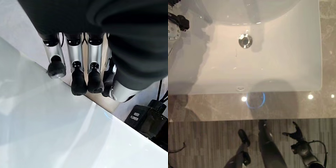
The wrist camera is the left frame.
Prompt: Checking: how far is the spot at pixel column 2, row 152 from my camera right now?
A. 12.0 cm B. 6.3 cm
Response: B

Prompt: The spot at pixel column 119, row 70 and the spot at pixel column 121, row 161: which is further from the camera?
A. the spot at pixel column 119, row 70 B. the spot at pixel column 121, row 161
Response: B

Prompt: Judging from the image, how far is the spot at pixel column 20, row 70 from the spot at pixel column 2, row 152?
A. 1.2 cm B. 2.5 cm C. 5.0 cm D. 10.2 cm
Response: D

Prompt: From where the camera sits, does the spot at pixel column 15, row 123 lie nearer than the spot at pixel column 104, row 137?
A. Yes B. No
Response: A

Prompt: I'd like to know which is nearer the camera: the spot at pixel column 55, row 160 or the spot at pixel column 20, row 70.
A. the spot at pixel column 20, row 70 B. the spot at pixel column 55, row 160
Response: B

